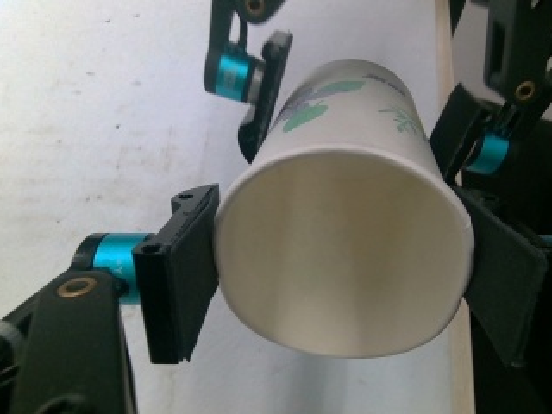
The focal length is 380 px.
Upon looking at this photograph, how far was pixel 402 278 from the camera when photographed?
0.084m

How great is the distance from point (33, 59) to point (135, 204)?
0.417 ft

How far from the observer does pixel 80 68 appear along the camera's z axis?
0.249m

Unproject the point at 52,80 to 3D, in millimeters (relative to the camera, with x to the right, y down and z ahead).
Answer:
(-143, -81, 248)

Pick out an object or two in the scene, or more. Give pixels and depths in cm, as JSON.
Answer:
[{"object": "cup", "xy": [340, 259], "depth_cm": 8.6}]

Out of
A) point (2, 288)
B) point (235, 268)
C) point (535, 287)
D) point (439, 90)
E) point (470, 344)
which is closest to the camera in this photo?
point (535, 287)

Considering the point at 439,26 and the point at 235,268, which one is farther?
the point at 439,26

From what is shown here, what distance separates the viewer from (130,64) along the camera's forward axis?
0.248 meters

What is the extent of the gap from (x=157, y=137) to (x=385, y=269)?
0.605ft

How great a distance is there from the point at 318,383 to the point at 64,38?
26.7 cm

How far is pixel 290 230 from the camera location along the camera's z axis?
8.5 cm

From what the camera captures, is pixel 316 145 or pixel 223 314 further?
pixel 223 314

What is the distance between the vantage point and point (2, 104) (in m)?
0.244

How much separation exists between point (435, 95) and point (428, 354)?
0.507 ft

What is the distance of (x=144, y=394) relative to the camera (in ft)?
0.625

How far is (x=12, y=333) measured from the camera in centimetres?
6.6

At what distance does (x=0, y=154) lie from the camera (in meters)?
0.234

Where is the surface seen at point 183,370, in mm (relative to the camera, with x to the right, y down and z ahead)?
(-46, 83, 192)
